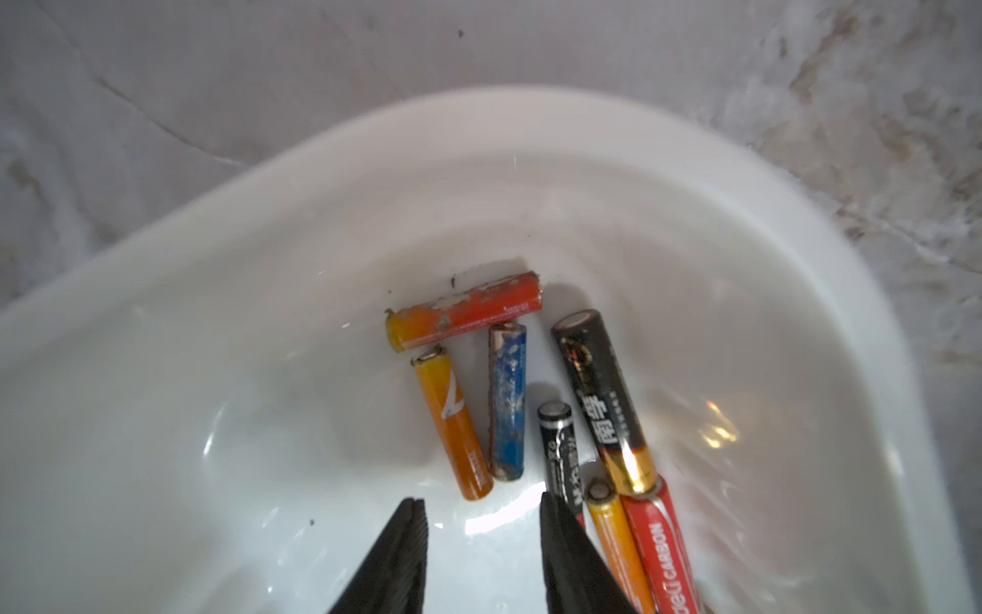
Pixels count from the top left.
whats the distance to the orange battery located at (434,369) from the gripper fingers
(Unit: millimetres) 40
Along the tool's pointing axis, how far past the tip is the blue battery located at (506,337) (millimetres)? 21
Work out how the tool tip must move in its own frame to touch the red battery located at (652,519). (Unit: millimetres) 49 to the right, then 7 down, then 3 forward
Move the jaws to point at the blue battery located at (506,337): how far each way (millimetres)? 6 to the right, then 41 up
